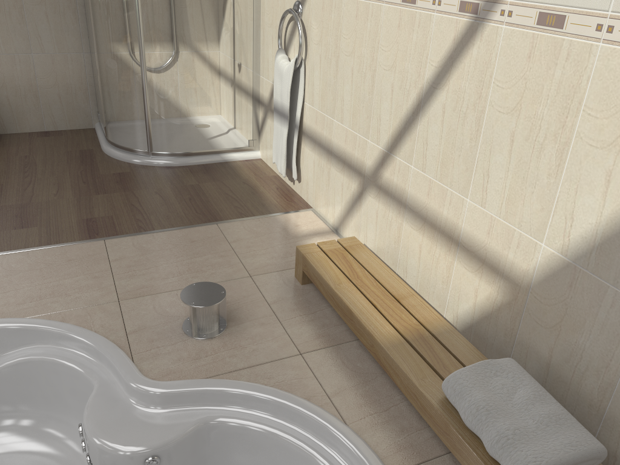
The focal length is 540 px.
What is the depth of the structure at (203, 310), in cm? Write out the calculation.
Edge pixels: (203, 281), (203, 339)
Actual size ≈ 19.3 cm
Size in the image = 339 - 281 = 58 px
Distance from the camera = focal length * actual size / size in the image = 540 * 19.3 / 58 = 179.7 cm
